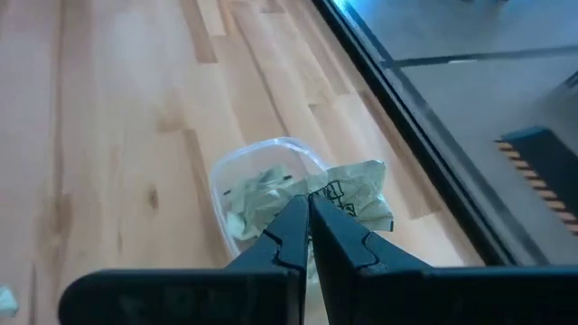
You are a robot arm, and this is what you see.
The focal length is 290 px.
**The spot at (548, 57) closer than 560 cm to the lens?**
Yep.

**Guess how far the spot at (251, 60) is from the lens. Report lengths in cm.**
About 37.3 cm.

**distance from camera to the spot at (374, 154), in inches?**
About 12.8 in.

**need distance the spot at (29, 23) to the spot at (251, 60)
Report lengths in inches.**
About 10.0 in.

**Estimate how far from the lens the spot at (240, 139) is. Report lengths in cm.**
About 30.1 cm.

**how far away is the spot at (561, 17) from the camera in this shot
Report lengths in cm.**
About 274.8 cm.

